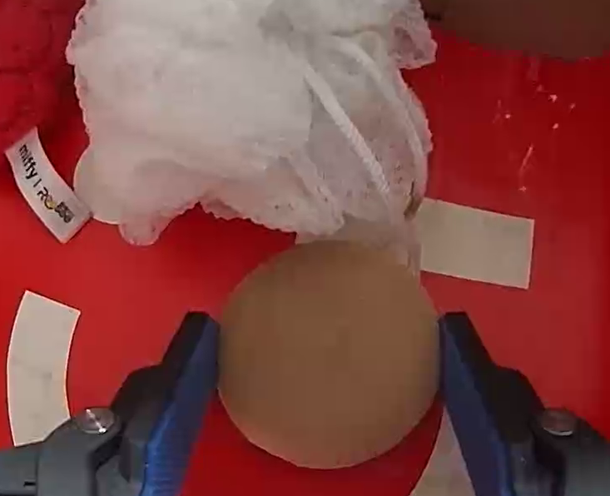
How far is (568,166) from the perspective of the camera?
13.7 centimetres

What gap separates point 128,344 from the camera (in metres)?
0.128

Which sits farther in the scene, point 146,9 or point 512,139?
point 512,139

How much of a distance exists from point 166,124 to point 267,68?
0.077 ft

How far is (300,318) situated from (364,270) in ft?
0.061

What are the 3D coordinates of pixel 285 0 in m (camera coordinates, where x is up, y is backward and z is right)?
(0.047, -0.090, -0.004)

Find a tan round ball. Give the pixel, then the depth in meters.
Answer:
(328, 367), 0.115 meters

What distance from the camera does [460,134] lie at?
144mm

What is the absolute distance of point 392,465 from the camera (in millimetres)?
117

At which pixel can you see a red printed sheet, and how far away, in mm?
(573,159), 137 mm

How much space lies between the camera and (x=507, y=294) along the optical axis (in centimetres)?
13.0

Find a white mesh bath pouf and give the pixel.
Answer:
(240, 51)

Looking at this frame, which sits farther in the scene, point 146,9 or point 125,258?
point 125,258

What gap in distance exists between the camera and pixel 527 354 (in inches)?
4.88

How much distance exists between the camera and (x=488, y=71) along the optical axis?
0.150m

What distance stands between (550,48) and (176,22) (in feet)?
0.401

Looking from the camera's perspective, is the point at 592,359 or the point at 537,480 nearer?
the point at 537,480

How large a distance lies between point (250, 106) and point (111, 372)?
3.10 inches

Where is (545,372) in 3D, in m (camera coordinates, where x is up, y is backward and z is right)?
(-0.034, -0.121, 0.063)

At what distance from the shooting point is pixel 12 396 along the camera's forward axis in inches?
4.85
